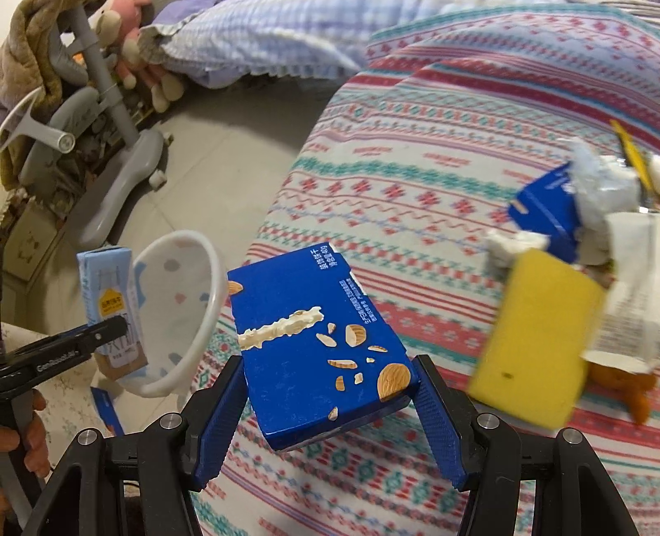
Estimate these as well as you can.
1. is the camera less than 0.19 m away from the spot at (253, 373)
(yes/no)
Yes
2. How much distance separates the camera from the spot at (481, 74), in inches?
9.7 in
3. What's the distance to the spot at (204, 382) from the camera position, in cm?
21.1 cm
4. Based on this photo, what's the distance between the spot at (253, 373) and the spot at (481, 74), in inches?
13.6 in
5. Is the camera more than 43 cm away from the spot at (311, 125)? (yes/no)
Yes
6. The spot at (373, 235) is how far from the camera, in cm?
21.9 cm
